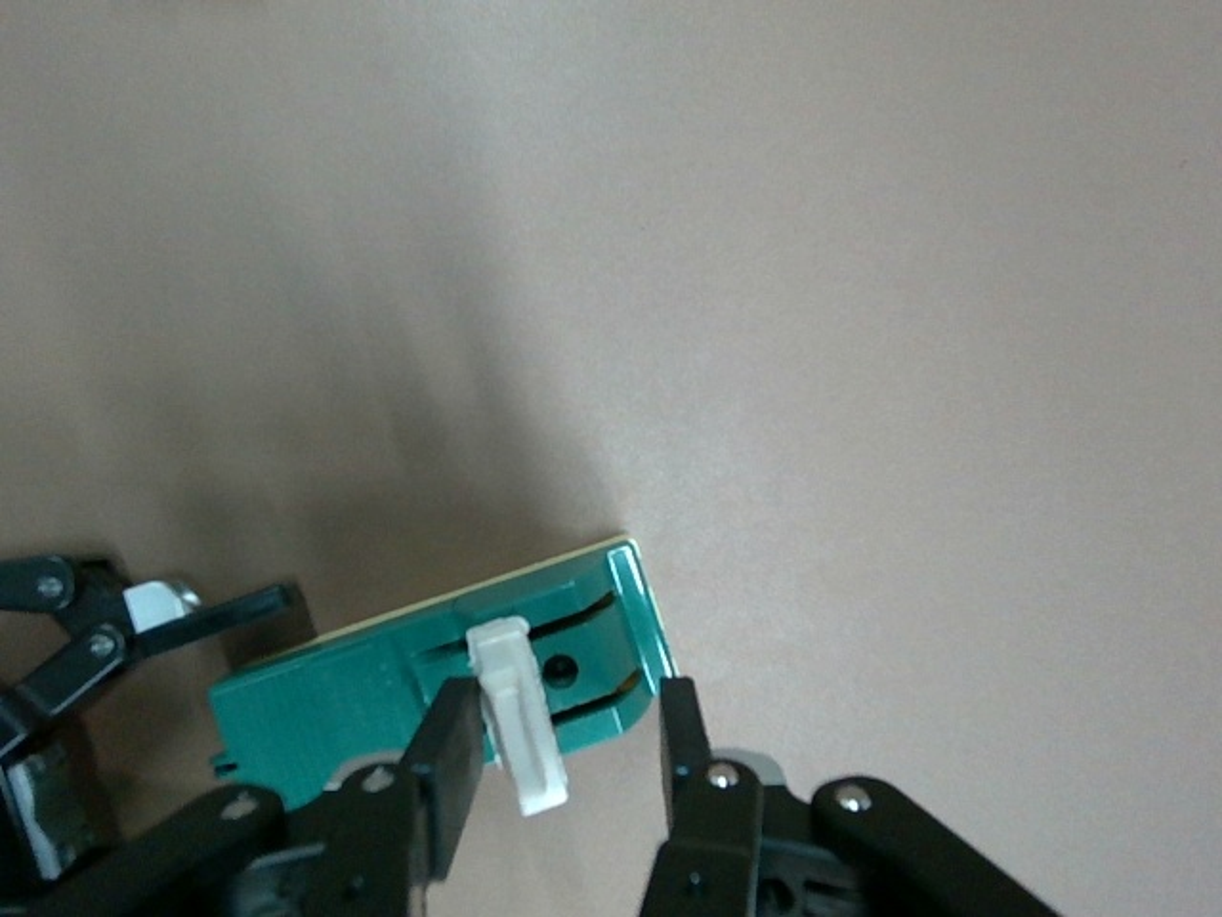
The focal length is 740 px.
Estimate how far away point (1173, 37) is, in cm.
24.9
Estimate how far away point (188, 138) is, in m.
0.22
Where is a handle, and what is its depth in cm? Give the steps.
Location: (520, 734)
Edges: (493, 619), (542, 812)
Size in pixels = sqrt((542 - 493)**2 + (812 - 619)**2) = 199 px
Real size ~ 4.2 cm
Depth = focal length * real size / size in pixels = 740 * 4.2 / 199 = 15.6 cm
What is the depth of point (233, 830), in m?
0.11
